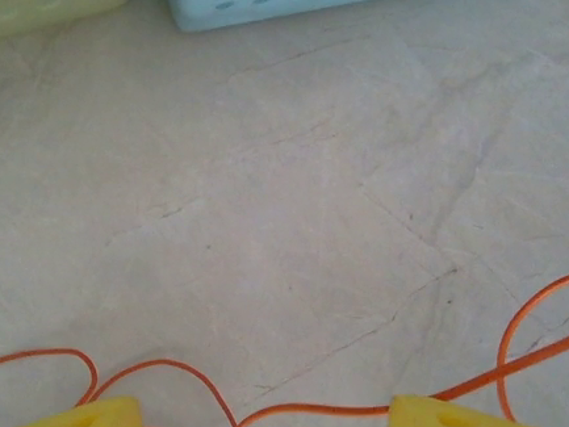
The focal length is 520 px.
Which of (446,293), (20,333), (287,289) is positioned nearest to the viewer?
(20,333)

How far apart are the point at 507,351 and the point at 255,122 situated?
0.500ft

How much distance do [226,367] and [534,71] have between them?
19.8 centimetres

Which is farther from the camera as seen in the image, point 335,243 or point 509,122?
point 509,122

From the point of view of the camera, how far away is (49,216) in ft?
0.604

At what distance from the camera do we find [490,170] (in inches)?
9.47

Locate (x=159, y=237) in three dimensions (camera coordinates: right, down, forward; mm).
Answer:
(-48, 9, 195)

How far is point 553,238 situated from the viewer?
248mm

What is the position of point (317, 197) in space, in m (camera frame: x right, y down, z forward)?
(0.013, -0.006, 0.215)

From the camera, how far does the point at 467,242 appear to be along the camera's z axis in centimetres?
23.4

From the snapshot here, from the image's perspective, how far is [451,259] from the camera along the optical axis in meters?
0.231

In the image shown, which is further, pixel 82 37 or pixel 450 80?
pixel 450 80

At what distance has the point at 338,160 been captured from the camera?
0.719 feet

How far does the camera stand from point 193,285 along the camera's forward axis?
197 mm

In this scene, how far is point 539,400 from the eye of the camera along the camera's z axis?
0.783ft

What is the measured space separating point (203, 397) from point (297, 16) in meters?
0.160

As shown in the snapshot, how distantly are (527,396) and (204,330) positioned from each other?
152 mm

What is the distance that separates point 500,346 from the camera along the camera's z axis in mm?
235

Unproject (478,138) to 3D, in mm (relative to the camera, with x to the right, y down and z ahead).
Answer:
(88, -34, 240)

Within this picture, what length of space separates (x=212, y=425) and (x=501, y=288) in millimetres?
141

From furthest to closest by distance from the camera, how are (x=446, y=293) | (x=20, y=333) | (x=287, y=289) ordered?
(x=446, y=293), (x=287, y=289), (x=20, y=333)

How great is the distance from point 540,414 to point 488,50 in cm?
17.0

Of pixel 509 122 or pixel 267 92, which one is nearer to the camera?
pixel 267 92
